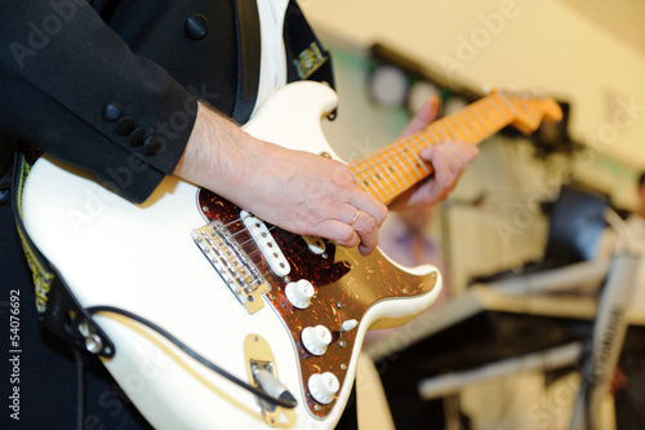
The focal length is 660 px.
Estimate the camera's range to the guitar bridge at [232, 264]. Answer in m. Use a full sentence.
Looking through the camera, the guitar bridge at [232, 264] is about 0.542 m away.
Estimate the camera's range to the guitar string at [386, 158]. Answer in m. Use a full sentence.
Looking through the camera, the guitar string at [386, 158] is about 0.740 m away.
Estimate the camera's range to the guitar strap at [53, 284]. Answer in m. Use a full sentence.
Looking through the camera, the guitar strap at [53, 284] is about 0.464 m away.
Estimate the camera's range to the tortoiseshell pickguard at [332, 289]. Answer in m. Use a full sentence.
Looking through the camera, the tortoiseshell pickguard at [332, 289] is about 0.601 m away.
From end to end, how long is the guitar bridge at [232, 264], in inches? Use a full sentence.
Based on the photo, the length of the guitar bridge at [232, 264] is estimated at 3.1 in.
